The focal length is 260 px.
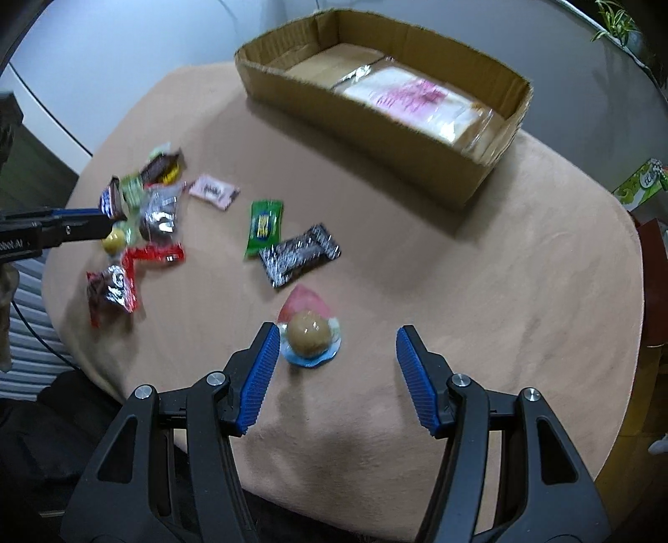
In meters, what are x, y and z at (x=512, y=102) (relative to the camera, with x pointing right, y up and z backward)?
(0.182, 0.166, -0.179)

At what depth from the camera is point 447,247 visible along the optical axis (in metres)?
0.173

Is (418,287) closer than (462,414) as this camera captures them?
No

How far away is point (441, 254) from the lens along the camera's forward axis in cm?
17.2

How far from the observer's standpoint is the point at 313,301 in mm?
166

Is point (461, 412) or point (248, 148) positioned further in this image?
point (248, 148)

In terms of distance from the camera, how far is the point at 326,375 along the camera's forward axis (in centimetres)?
15.2

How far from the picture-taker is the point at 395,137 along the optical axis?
146mm

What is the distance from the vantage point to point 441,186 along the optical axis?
0.161 meters

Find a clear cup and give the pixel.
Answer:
(309, 336)

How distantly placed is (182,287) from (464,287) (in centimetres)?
21.1

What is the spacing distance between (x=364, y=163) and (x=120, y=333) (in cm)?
26.4

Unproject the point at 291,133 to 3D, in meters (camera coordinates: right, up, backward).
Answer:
(-0.041, 0.120, -0.213)

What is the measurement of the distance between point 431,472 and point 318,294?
0.502ft

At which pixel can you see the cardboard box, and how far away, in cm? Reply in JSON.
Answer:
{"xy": [371, 125], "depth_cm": 15.1}

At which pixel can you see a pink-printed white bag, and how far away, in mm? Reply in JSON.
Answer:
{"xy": [417, 104], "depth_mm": 163}

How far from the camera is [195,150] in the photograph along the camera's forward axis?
218 mm

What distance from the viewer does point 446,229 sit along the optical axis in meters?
0.177

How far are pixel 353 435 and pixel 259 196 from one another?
7.40 inches

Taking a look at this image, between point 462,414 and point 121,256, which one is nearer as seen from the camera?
point 462,414
